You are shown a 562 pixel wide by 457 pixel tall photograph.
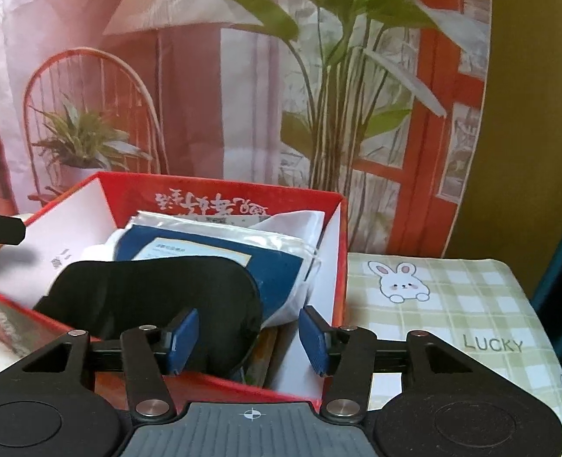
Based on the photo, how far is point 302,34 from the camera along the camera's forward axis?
38.7cm

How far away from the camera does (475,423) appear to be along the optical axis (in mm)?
47

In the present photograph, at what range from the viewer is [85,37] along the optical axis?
432 millimetres

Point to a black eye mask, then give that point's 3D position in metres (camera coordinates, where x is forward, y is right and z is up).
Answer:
(151,294), at (0.190, -0.081, -0.042)

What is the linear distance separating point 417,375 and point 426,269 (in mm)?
411

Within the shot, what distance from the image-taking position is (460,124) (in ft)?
1.30

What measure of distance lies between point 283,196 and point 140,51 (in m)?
0.36

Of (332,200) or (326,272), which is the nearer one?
(326,272)

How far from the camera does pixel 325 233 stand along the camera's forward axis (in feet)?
1.06

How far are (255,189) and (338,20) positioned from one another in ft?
0.87

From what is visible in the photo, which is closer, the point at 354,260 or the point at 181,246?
the point at 181,246

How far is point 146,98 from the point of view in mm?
477

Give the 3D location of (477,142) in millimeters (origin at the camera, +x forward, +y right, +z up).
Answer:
(402, 293, 127)

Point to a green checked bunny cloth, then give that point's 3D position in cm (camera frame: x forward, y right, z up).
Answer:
(459, 311), at (35.5, 22.7, -10.2)

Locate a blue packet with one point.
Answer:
(229, 255)

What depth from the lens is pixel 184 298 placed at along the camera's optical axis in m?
0.19

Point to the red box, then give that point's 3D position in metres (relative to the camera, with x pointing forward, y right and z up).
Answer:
[221, 190], at (0.337, -0.063, 0.040)

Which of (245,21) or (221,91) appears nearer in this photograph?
(245,21)

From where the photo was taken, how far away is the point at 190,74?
0.45 metres

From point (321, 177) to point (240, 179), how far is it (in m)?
0.13

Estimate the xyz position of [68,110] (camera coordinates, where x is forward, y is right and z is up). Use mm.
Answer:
(514, -417, 241)
